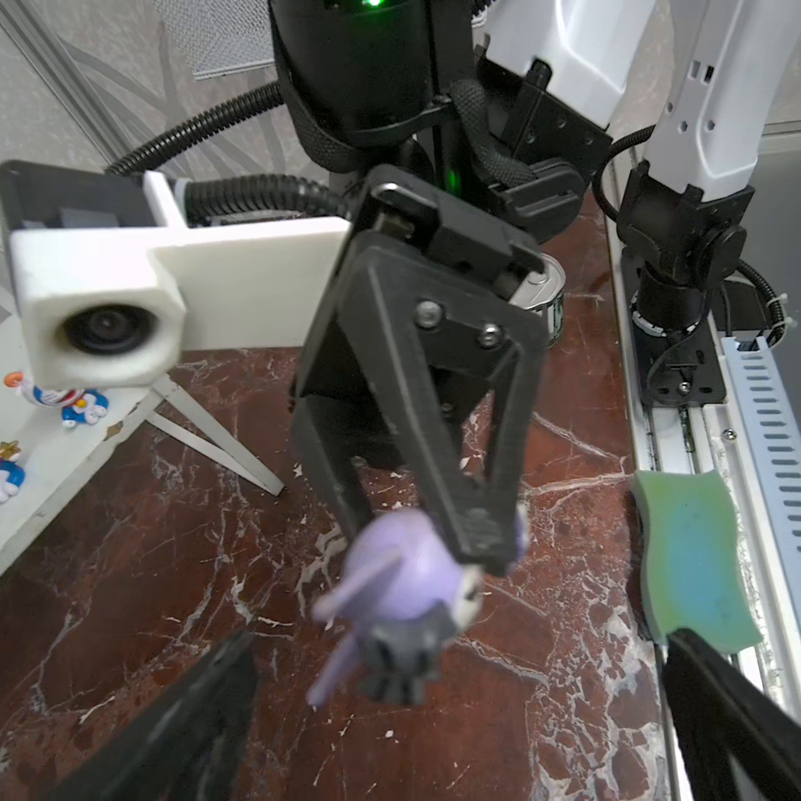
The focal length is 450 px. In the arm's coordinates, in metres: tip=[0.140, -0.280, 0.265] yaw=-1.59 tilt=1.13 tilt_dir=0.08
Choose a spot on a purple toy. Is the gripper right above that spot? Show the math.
Purple toy: at (407, 596)
Going straight down, the gripper lands at: (533, 731)
Error right in the picture ≈ -0.010 m
Error up in the picture ≈ 0.011 m
Picture right, in the arm's axes = (cos(yaw), sin(yaw)) = (cos(-1.59), sin(-1.59)) = (-0.019, -1.000)
Picture up, in the arm's axes = (-sin(yaw), cos(yaw)) = (1.000, -0.019)
Move = error right × picture right + error up × picture up = -0.010 × (-0.019, -1.000) + 0.011 × (1.000, -0.019) = (0.011, 0.010) m
New position = tip + move = (0.140, -0.280) + (0.011, 0.010) = (0.151, -0.270) m
Distance to move = √(0.011² + 0.010²) = 0.015 m
Lined up (within 0.02 m)? 0.015 < 0.02, so yes
